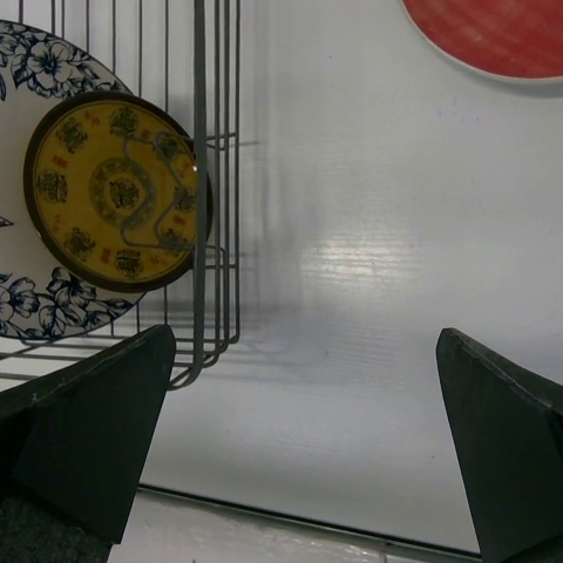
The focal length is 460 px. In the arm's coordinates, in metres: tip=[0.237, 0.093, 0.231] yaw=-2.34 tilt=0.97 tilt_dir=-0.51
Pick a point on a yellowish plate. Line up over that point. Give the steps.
Yellowish plate: pixel (112, 194)
Going straight down, the gripper lands at: (415, 316)
Offset right in the picture ≈ -0.207 m
Offset up in the picture ≈ 0.092 m
Picture right, in the arm's axes = (cos(yaw), sin(yaw)) = (cos(-2.34), sin(-2.34)) = (-0.696, -0.718)
Picture up, in the arm's axes = (-sin(yaw), cos(yaw)) = (0.718, -0.696)
Move = offset right × picture right + offset up × picture up = -0.207 × (-0.696, -0.718) + 0.092 × (0.718, -0.696) = (0.210, 0.085) m
New position = tip + move = (0.237, 0.093) + (0.210, 0.085) = (0.447, 0.178) m
Length of the move = √(0.210² + 0.085²) = 0.227 m
Lined up before the move (within 0.02 m)? 0.227 ≥ 0.02, so no
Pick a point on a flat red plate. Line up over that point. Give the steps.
Flat red plate: pixel (534, 35)
Going straight down, the gripper lands at: (415, 316)
Offset right in the picture ≈ 0.086 m
Offset up in the picture ≈ 0.192 m
Picture right, in the arm's axes = (cos(yaw), sin(yaw)) = (cos(-2.34), sin(-2.34)) = (-0.696, -0.718)
Picture up, in the arm's axes = (-sin(yaw), cos(yaw)) = (0.718, -0.696)
Move = offset right × picture right + offset up × picture up = 0.086 × (-0.696, -0.718) + 0.192 × (0.718, -0.696) = (0.078, -0.195) m
New position = tip + move = (0.237, 0.093) + (0.078, -0.195) = (0.315, -0.102) m
Length of the move = √(0.078² + (-0.195)²) = 0.210 m
Lined up before the move (within 0.02 m)? 0.210 ≥ 0.02, so no
